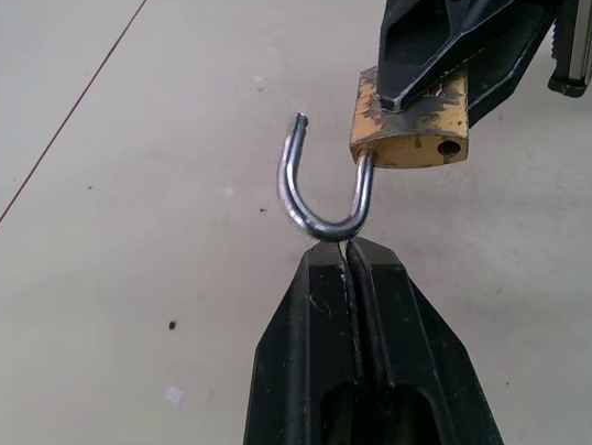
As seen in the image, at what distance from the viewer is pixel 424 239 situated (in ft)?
0.602

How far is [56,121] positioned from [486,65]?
22.2cm

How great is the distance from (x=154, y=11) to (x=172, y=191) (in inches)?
6.84

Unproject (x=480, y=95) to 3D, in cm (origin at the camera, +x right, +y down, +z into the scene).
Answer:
(4.3, -3.0, 10.1)

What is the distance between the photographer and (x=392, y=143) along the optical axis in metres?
0.094

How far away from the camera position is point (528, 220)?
18.9 cm

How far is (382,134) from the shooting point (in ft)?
0.303

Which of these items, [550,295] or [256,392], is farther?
[550,295]

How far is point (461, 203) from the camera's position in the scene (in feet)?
0.640

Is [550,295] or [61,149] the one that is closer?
[550,295]

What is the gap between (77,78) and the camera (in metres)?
0.258

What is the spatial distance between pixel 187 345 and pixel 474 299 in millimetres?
110

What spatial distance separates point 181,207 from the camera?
197 millimetres

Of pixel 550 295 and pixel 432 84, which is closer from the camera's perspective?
pixel 432 84

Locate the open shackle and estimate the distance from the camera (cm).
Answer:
(330, 230), 9.1 cm

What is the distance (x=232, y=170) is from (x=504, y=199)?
0.417 feet

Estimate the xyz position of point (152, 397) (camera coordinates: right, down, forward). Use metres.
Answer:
(-0.048, 0.059, 0.147)

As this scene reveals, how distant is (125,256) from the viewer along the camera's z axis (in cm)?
18.2

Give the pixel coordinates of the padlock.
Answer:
[409,134]
